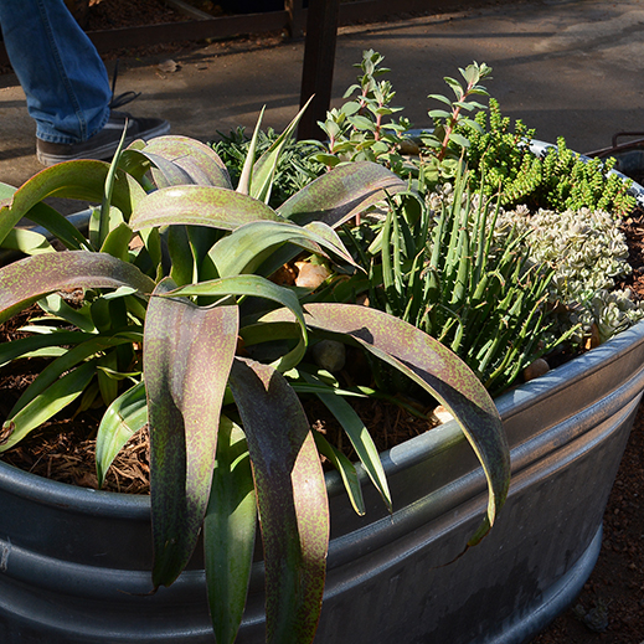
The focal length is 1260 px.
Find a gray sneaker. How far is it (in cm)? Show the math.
Pixel: (102, 139)
Edges: (37, 158), (166, 120)
Apparent size = √((166 - 37)² + (158 - 120)²) = 134 px
Actual size ≈ 29.3 cm
Distance from the camera = focal length × actual size / apparent size = 1260 × 29.3 / 134 = 275.5 cm
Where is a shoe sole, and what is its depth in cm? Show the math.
Pixel: (99, 149)
Edges: (41, 163), (170, 129)
Apparent size = √((170 - 41)² + (163 - 129)²) = 133 px
Actual size ≈ 28.9 cm
Distance from the camera = focal length × actual size / apparent size = 1260 × 28.9 / 133 = 273.8 cm
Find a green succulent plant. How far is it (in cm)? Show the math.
Pixel: (462, 279)
Edges: (390, 207), (539, 356)
Apparent size = √((539 - 390)² + (356 - 207)²) = 211 px
Actual size ≈ 27.4 cm
Distance from the camera = focal length × actual size / apparent size = 1260 × 27.4 / 211 = 163.6 cm
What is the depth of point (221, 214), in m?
1.440
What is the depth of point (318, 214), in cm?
158.8
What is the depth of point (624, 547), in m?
2.116
